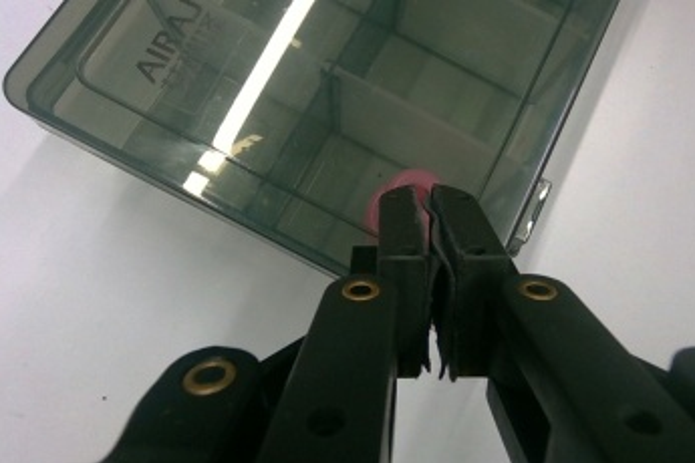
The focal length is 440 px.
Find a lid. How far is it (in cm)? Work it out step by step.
Pixel: (268, 105)
Edges: (67, 135), (554, 135)
Size in the image = 554 - 67 = 487 px
Physical size: about 12.9 cm
Depth = focal length * physical size / size in the image = 440 * 12.9 / 487 = 11.7 cm
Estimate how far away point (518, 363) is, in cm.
7.0
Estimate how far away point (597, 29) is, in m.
0.13
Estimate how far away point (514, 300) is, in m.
0.07
